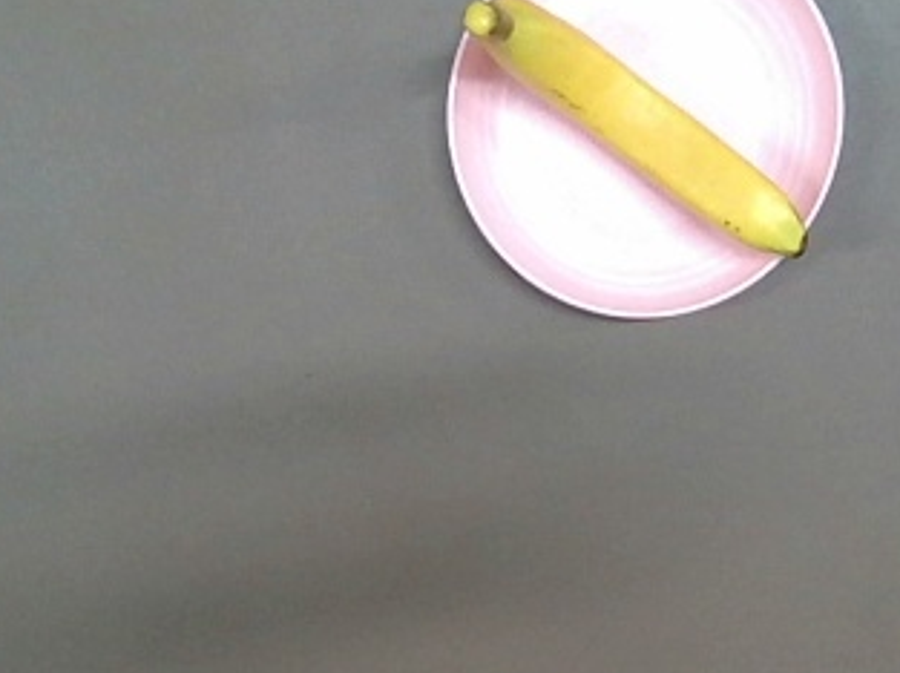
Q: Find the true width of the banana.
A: Around 3.3 cm
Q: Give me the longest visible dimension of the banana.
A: Around 19.3 cm
